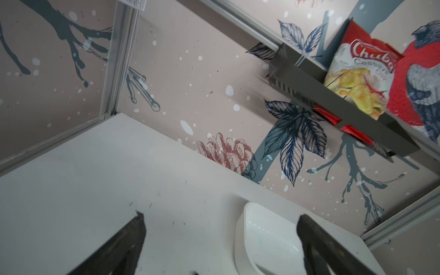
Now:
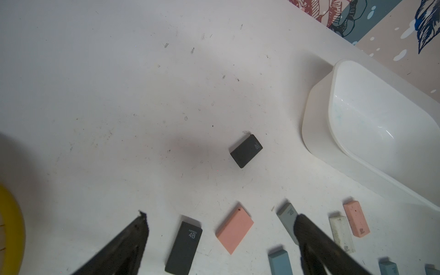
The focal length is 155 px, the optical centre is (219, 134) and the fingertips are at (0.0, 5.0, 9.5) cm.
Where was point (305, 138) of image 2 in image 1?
[237, 265]
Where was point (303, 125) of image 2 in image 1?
[235, 252]
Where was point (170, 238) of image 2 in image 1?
out of view
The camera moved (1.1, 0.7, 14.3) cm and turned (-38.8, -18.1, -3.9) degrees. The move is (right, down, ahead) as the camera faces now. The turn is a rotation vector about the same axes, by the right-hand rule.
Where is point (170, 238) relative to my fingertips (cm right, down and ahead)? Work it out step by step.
In image 1: out of view, so can't triangulate
Depth by eye ~ 17.5 cm
Right of the camera ~ -5.5 cm
Down from the camera ~ 11.1 cm
From the fingertips = (right, down, depth) - fingertips = (-5.5, 11.1, 17.5) - (0.0, 5.0, 9.5) = (-5.5, 6.1, 8.0) cm
If I closed now, would that point be between the fingertips? no
